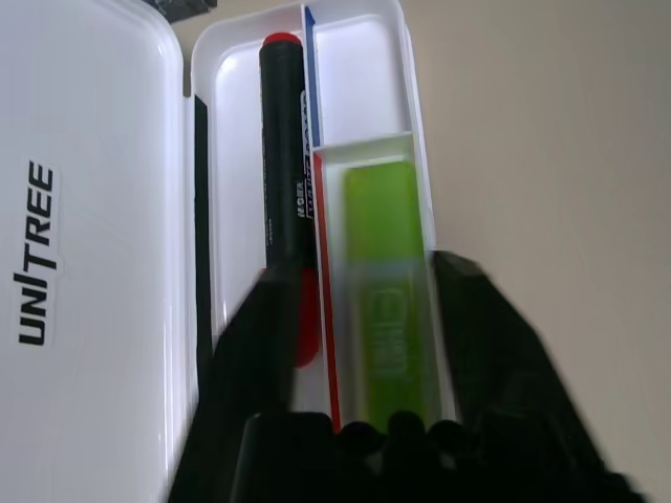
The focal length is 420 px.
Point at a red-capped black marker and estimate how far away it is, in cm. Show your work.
Position in the image: (287, 172)
Opposite edges: (264, 201), (311, 198)
Apparent size = √((311 − 264)² + (201 − 198)²) = 47 px
Real size ≈ 1.7 cm
Depth = focal length × real size / apparent size = 420 × 1.7 / 47 = 15.2 cm
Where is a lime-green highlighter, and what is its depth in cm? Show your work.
Position in the image: (394, 353)
Opposite edges: (350, 300), (428, 294)
Apparent size = √((428 − 350)² + (300 − 294)²) = 78 px
Real size ≈ 2.6 cm
Depth = focal length × real size / apparent size = 420 × 2.6 / 78 = 14.0 cm
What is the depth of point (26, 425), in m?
0.112
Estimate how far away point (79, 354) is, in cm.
12.5
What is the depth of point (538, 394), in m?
0.074
